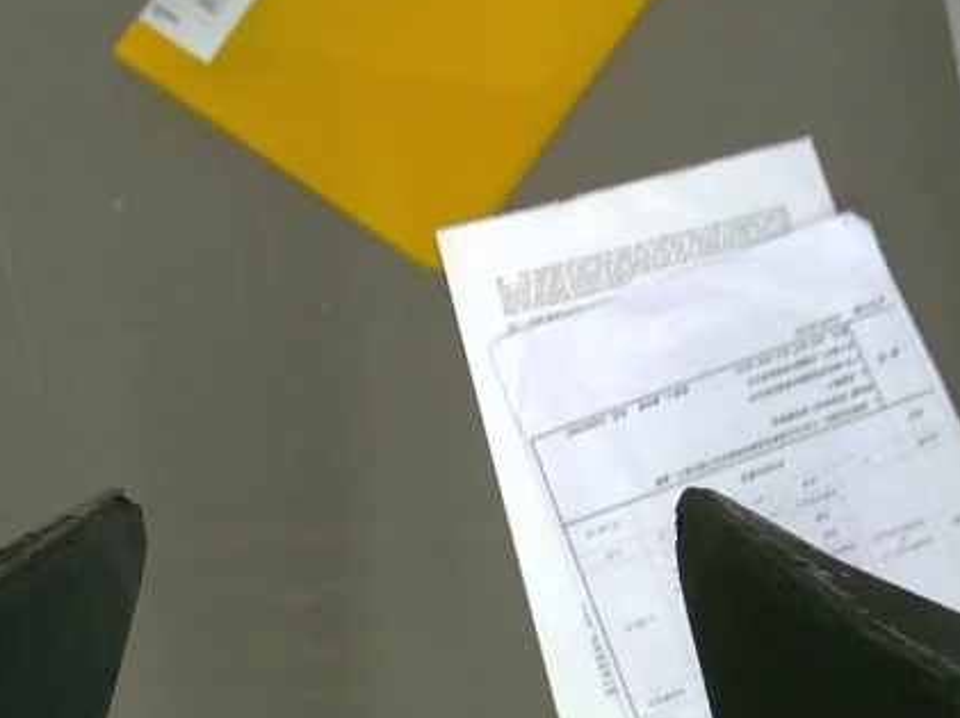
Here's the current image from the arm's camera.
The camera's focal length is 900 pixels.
Question: distance from camera to the folder near 397,1, in millimetres? Answer in a sentence.
Answer: I'd say 521mm.

Question: The folder near 397,1 sideways from the fingers: how far, in millimetres? Reply in plain English.
Answer: 14mm to the left to line up with the folder near 397,1.

